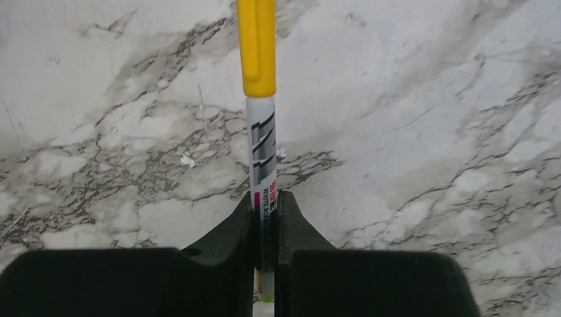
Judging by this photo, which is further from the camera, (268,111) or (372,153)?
(372,153)

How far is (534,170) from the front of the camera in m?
0.18

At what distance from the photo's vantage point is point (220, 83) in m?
0.17

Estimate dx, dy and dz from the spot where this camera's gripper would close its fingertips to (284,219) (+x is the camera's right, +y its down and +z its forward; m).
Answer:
(0.008, 0.002, -0.048)

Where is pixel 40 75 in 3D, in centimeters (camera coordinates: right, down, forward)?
(-14.0, -5.0, 16.3)

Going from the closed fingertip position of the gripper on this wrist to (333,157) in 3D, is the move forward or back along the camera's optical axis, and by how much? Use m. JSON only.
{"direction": "forward", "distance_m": 0.023}

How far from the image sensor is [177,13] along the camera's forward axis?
163 millimetres

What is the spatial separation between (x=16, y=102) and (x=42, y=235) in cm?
8.0

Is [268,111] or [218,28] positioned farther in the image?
[218,28]

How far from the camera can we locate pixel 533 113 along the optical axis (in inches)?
6.85

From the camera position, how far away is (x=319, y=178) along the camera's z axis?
173mm

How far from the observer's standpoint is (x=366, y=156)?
0.17 m

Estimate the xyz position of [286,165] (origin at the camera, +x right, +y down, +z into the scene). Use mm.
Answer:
(2, 2, 171)

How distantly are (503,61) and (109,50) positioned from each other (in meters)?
0.23

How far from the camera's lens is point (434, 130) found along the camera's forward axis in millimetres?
173

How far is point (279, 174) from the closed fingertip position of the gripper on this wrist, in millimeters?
26

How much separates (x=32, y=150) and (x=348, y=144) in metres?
0.19

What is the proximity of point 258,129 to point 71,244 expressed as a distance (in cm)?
15.4

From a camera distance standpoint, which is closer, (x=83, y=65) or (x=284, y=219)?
(x=284, y=219)

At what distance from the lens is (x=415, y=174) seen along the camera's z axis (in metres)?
0.17

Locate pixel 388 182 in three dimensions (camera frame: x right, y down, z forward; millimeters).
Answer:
(64, 13, 174)

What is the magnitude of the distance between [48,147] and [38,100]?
0.03 metres

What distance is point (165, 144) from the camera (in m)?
0.17

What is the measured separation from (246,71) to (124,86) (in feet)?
0.37

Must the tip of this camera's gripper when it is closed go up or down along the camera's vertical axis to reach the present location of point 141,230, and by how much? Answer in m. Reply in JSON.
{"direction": "down", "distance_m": 0.023}
